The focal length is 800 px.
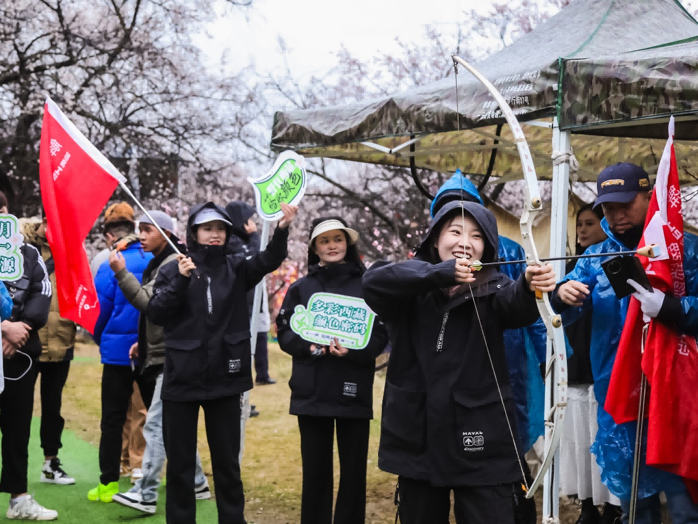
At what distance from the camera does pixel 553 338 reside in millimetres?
2781

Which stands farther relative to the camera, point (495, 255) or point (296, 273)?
point (296, 273)

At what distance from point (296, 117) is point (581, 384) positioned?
2.49 metres

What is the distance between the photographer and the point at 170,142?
16369 mm

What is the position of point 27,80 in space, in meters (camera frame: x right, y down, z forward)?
(-5.77, -3.26, 14.39)

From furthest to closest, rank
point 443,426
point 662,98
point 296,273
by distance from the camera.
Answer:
point 296,273 > point 662,98 > point 443,426

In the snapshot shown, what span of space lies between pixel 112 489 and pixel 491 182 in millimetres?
3997

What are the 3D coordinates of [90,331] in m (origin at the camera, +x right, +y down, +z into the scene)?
(-1.49, 0.40, 4.63)

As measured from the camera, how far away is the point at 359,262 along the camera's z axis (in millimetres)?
4556

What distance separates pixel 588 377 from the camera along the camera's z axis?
184 inches

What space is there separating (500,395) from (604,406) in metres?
0.71

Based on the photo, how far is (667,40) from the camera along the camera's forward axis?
497cm

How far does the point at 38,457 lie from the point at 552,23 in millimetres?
5476

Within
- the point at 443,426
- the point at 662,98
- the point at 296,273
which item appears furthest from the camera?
the point at 296,273

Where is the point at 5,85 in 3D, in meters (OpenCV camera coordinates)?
(-6.30, -3.23, 14.70)

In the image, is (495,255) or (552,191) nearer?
(495,255)

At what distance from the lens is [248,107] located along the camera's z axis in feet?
60.5

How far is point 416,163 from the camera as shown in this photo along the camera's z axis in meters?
7.08

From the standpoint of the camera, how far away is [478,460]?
270 centimetres

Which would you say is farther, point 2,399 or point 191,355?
point 2,399

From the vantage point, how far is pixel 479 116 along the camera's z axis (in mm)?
4261

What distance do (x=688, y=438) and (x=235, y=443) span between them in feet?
7.93

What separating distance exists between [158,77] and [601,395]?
14954 millimetres
